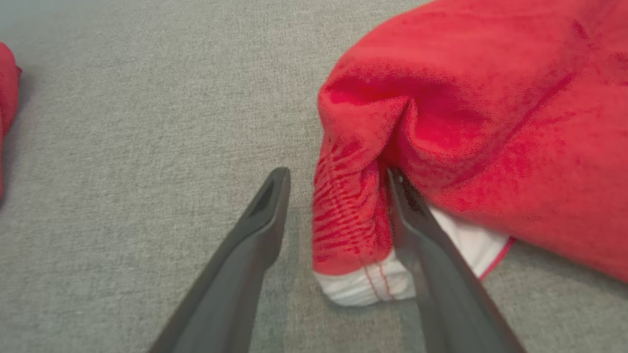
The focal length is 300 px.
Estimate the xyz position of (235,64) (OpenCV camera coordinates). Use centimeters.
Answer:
(-4.6, -6.7, 17.6)

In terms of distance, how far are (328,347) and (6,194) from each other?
0.166 m

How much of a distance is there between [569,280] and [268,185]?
10.6cm

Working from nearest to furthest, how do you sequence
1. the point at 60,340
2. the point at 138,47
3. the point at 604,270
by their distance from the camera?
1. the point at 604,270
2. the point at 60,340
3. the point at 138,47

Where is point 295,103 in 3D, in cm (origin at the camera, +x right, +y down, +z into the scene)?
(-0.9, -3.8, 15.2)

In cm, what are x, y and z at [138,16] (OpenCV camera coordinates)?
(-13.8, -12.6, 23.0)

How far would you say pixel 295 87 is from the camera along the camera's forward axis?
0.520 feet

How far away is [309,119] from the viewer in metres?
0.145

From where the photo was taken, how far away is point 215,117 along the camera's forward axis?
154mm

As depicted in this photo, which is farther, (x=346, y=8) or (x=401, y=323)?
(x=346, y=8)

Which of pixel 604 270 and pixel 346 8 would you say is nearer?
pixel 604 270

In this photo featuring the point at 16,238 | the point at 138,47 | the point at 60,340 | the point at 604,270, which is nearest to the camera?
the point at 604,270

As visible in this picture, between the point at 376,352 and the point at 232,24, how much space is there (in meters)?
0.208

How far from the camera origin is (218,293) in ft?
0.218

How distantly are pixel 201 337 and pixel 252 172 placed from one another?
8.0cm

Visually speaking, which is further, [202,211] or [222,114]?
[222,114]

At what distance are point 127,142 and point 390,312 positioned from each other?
14.3 centimetres

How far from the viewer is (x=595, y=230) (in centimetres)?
8.2

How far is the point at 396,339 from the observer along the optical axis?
0.315 ft

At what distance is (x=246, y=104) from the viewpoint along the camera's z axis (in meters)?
0.156

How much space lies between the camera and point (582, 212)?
82 mm

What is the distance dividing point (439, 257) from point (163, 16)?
0.253 metres

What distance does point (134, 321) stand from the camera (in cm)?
10.8
